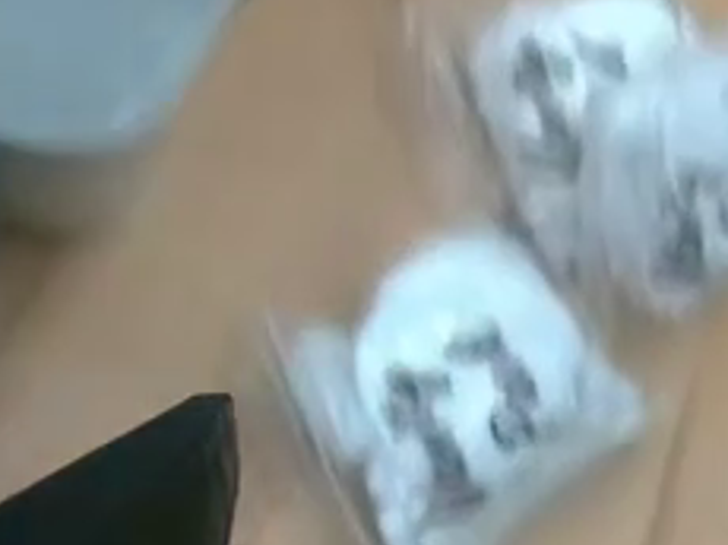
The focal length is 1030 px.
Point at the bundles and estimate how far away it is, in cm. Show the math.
Location: (454, 397)
Edges: (348, 483), (569, 307)
Size in pixels = sqrt((569 - 348)**2 + (483 - 307)**2) = 283 px
True size ~ 7.6 cm
Distance from the camera = focal length * true size / size in pixels = 1030 * 7.6 / 283 = 27.7 cm
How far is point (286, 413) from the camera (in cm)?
28.0
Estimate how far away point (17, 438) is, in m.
0.256
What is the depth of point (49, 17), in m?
0.290
